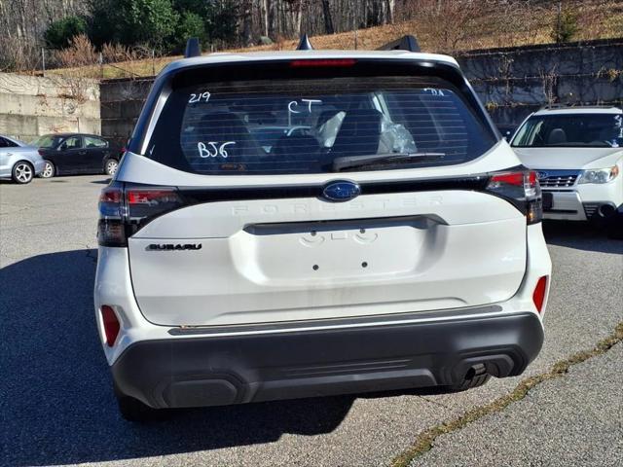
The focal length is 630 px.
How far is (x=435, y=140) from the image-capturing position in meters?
3.04

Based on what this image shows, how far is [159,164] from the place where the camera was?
2818mm

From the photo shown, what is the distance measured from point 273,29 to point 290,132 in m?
32.5

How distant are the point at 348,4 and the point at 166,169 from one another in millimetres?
31725

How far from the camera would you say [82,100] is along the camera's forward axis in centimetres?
2627

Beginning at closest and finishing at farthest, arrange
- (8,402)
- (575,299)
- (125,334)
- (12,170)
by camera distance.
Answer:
1. (125,334)
2. (8,402)
3. (575,299)
4. (12,170)

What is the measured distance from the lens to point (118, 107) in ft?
87.1

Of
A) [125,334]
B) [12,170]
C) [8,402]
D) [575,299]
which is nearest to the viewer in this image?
[125,334]

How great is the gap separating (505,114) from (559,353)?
47.3 ft

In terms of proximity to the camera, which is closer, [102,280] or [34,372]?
[102,280]

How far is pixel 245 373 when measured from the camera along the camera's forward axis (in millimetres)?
2729

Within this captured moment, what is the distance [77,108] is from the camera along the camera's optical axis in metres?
26.3

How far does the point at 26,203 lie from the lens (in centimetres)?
1343

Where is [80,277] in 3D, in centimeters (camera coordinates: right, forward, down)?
(-250, 677, 48)

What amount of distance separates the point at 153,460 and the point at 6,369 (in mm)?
1769

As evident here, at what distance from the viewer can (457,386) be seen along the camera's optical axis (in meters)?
3.21

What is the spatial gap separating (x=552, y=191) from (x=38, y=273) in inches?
251

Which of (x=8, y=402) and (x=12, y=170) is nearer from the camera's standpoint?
(x=8, y=402)

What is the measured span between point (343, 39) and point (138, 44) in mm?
11256

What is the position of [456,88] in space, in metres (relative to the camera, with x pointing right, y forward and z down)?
(0.74, 3.22, -0.75)

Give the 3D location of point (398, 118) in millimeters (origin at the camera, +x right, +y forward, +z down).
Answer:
(432, 3107, -571)

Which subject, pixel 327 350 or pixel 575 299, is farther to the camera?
pixel 575 299

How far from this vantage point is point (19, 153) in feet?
60.8
